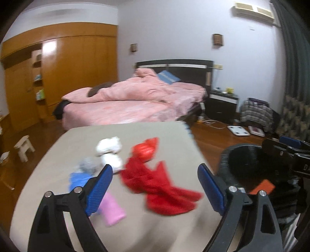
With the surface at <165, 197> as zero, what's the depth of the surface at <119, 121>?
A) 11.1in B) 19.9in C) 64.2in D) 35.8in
B) 19.9in
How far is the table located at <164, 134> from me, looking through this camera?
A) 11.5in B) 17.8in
B) 17.8in
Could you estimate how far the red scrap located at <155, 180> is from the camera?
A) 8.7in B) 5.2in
A) 8.7in
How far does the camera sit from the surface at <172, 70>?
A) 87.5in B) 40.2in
A) 87.5in
